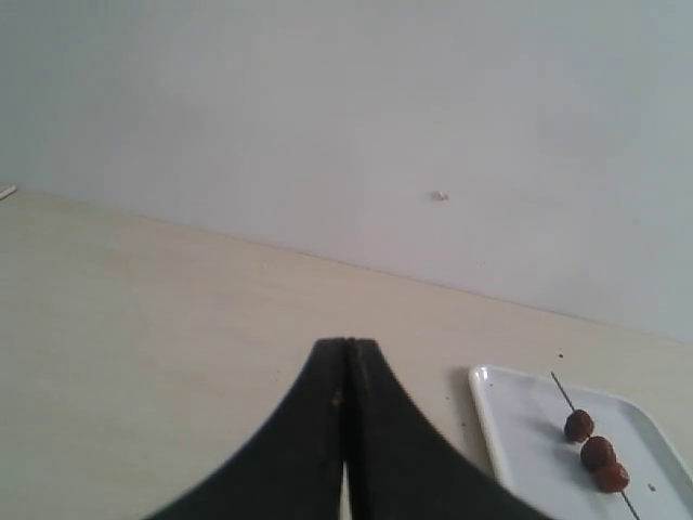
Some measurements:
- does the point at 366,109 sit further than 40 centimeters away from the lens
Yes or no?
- Yes
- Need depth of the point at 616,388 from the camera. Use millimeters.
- 595 millimeters
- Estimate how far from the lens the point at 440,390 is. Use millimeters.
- 513 millimeters
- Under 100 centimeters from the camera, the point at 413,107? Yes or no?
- Yes
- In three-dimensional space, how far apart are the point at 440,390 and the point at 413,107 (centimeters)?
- 31.6 centimeters
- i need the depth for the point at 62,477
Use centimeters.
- 33.5 centimeters
